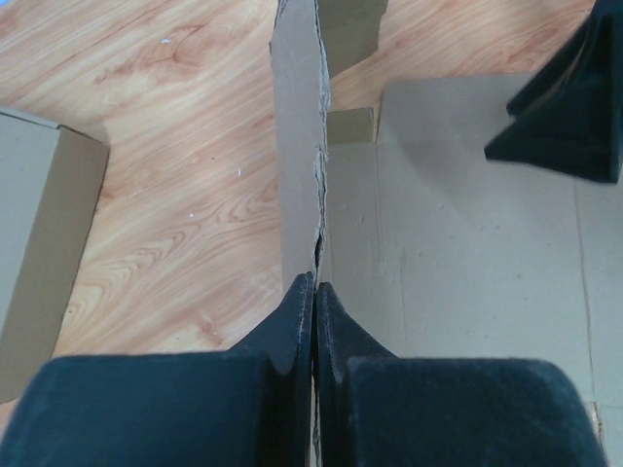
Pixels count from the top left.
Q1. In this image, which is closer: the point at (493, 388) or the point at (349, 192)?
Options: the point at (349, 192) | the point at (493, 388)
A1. the point at (493, 388)

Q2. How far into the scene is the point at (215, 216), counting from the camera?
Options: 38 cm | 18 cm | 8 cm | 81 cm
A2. 38 cm

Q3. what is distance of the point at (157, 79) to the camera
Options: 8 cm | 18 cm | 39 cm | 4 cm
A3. 39 cm

